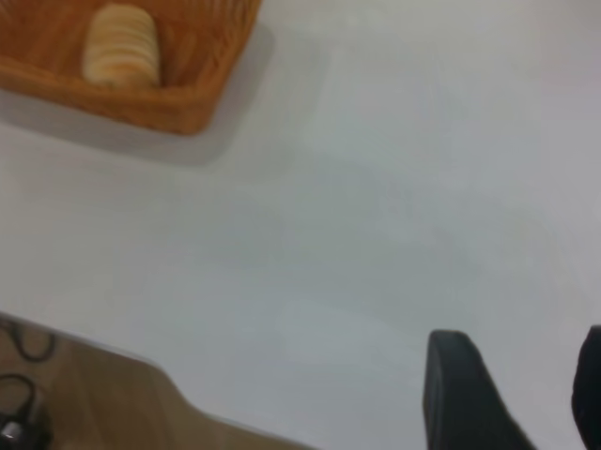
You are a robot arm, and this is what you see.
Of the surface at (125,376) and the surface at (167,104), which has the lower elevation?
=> The surface at (125,376)
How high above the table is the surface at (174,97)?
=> 9.0 cm
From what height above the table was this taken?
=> 44.7 cm
